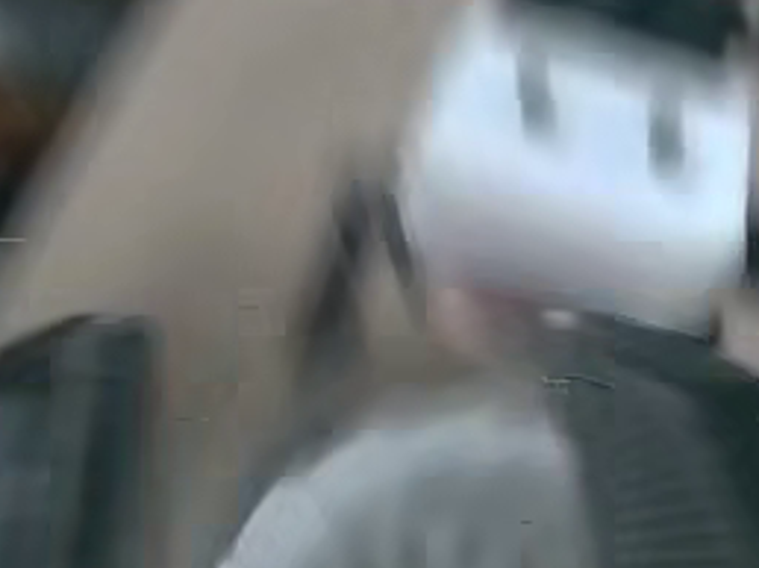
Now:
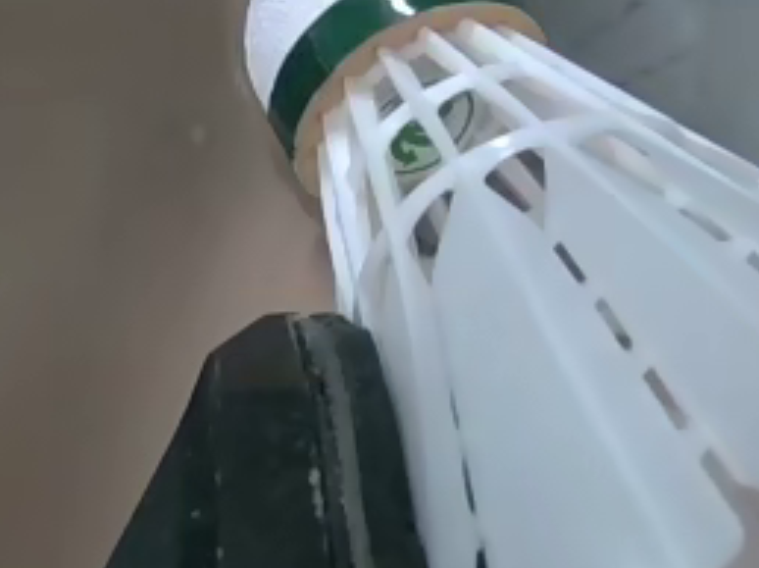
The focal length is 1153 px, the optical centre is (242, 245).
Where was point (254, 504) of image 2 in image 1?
on the gripper
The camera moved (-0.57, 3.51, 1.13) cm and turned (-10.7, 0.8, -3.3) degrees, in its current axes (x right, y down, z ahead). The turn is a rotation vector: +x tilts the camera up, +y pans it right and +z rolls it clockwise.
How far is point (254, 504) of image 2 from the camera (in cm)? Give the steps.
Same point in image 1: it moves with the camera, so can't triangulate
Estimated depth ≈ 6.4 cm
